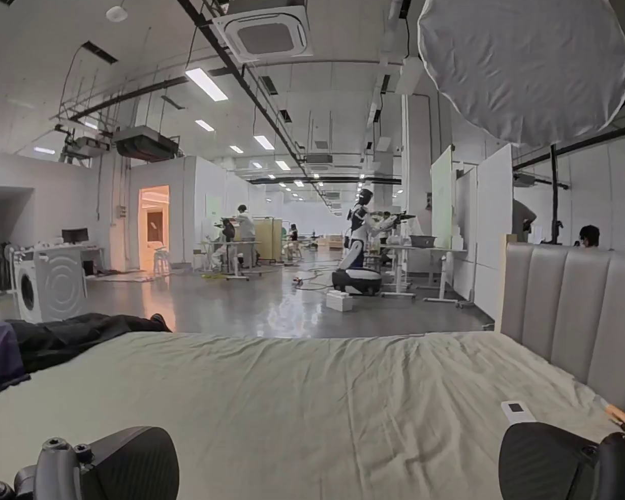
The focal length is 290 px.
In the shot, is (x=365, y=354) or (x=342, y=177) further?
(x=342, y=177)

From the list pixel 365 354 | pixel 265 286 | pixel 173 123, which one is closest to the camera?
pixel 365 354

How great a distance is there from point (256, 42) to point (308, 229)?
496.3 centimetres

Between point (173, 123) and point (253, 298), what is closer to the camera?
point (253, 298)

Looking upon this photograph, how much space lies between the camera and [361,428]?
0.459 m

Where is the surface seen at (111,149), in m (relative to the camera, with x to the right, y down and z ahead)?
(-5.433, -2.865, 6.405)

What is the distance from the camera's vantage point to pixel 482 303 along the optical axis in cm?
280.8

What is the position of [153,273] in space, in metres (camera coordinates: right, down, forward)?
(-3.776, 0.440, 6.198)

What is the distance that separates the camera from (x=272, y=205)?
25.284 feet

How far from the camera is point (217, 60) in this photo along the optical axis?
14.323ft

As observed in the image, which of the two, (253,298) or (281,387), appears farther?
(253,298)

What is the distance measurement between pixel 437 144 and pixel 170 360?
21.070 ft

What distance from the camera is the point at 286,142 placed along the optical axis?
25.502ft

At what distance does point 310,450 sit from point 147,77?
7.480 meters

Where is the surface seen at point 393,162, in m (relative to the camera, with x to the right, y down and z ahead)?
(2.081, -2.369, 7.285)

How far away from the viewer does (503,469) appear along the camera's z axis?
68mm

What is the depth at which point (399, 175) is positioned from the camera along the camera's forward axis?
23.854 ft

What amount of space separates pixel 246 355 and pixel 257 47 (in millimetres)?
3709

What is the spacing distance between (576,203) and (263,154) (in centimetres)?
912.0

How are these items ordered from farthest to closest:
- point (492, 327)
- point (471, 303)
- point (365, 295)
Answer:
point (365, 295)
point (471, 303)
point (492, 327)

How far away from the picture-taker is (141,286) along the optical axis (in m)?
5.134

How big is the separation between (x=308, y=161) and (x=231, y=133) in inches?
92.11

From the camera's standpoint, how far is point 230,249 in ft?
21.011
